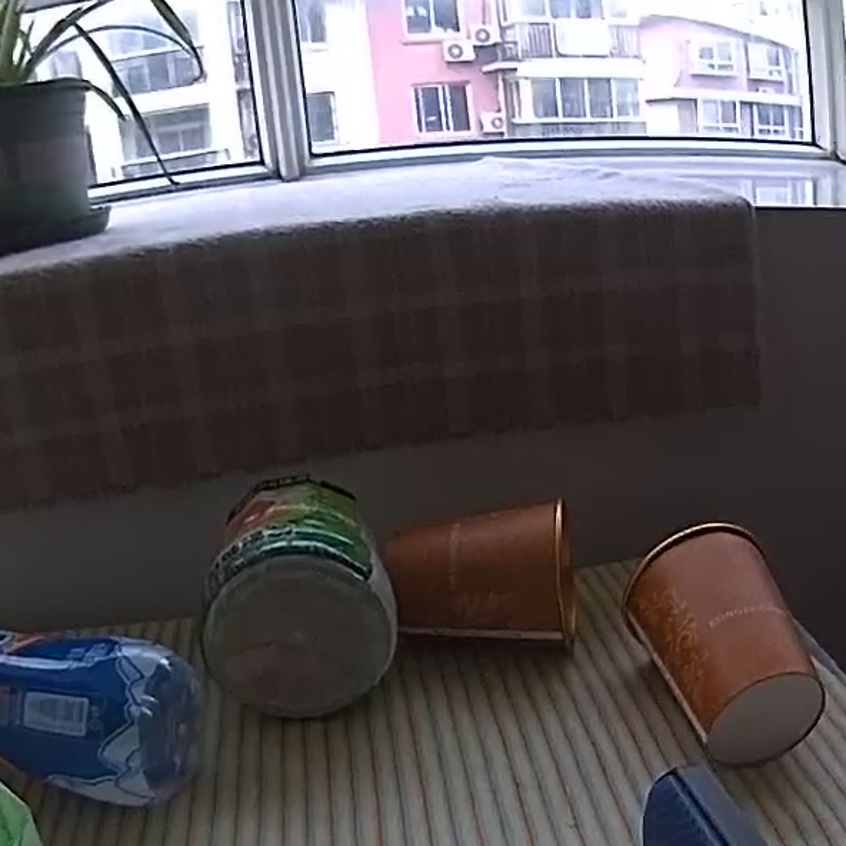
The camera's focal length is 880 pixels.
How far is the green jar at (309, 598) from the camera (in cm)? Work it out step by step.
True size ≈ 7.9 cm
Endpoints: (203, 598), (395, 598)
Size in pixels = 395 - 203 = 192 px
Distance from the camera = focal length · true size / size in pixels = 880 · 7.9 / 192 = 36.2 cm
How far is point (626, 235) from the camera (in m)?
0.458
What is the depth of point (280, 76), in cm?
109.0
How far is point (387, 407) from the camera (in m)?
0.491
